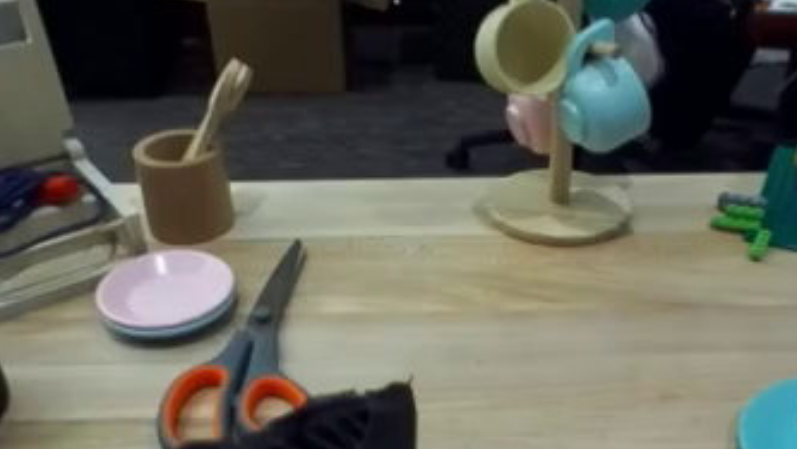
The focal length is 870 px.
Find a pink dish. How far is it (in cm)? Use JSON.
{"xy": [169, 286], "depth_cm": 53.0}
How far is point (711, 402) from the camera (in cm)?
45.0
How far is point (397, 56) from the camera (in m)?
3.491
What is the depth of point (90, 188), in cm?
61.1
